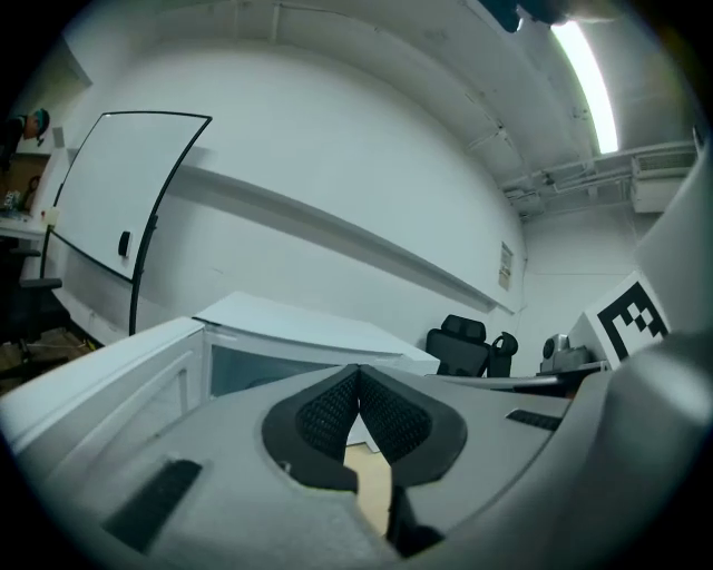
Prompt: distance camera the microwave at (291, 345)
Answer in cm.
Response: 21.8cm.

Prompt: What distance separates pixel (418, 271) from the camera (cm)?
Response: 124.1cm.

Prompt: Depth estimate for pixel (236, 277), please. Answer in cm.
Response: 83.0cm.

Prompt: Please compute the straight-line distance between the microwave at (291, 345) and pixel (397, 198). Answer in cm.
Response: 113.8cm.

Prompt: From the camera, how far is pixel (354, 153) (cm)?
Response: 94.1cm.

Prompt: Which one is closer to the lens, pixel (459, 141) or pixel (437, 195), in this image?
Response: Pixel (437, 195).

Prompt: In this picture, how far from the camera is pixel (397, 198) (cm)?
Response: 106.2cm.

